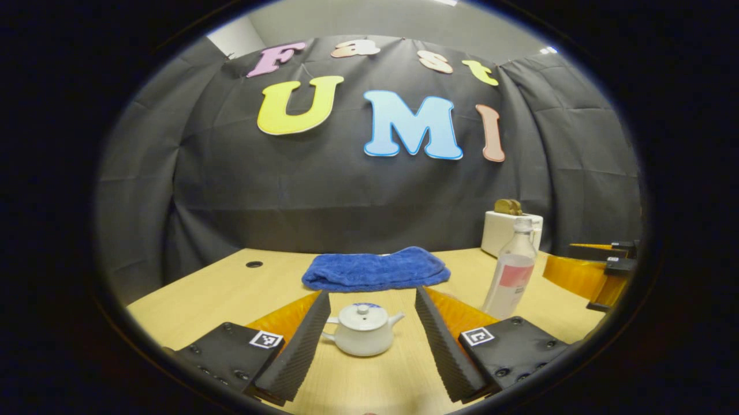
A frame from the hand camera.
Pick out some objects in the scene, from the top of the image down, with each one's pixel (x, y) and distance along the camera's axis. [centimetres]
- blue letter M: [390, 112], 61.2 cm
- yellow letter U: [273, 119], 56.3 cm
- white toaster: [498, 227], 50.4 cm
- clear bottle: [516, 260], 17.9 cm
- blue towel: [411, 267], 46.5 cm
- white teapot: [364, 329], 17.4 cm

